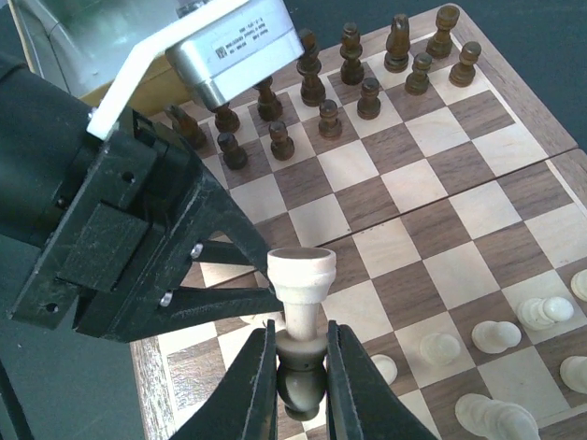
### The spot at pixel 543,94: more than 61 cm from the lens or not? Write 1 for yes and 0 for no.
0

### Less than 40 cm between the lens and the spot at pixel 202,367? Write 1 for yes and 0 for no.
1

### Give me the range from the camera to the spot at pixel 250,185.
23.8 cm.

